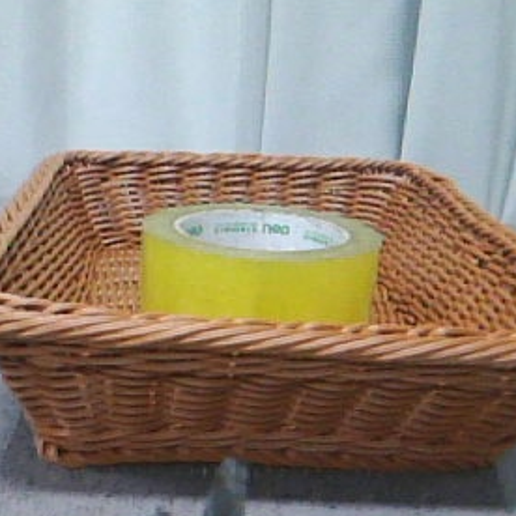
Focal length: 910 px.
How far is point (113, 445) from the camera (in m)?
0.33
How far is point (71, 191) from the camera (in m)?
0.57
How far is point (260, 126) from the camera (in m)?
0.75
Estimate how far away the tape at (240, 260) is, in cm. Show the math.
True span ~ 10.4 cm
Opposite edges: (143, 255), (376, 268)
Apparent span = sqrt((376 - 143)**2 + (268 - 255)**2) = 233 px
Depth = focal length * true span / apparent span = 910 * 10.4 / 233 = 40.6 cm
